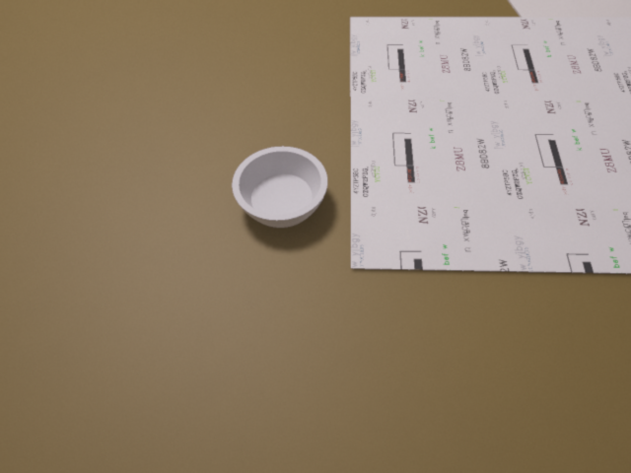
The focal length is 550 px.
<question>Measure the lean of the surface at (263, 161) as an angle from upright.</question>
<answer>18°</answer>
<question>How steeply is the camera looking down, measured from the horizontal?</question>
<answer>56°</answer>
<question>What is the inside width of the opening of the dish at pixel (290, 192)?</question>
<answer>4.4 centimeters</answer>
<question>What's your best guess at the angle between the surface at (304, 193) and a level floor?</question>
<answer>0°</answer>
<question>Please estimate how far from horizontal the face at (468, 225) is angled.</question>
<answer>0°</answer>
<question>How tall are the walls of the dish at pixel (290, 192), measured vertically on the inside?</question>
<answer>1.3 centimeters</answer>
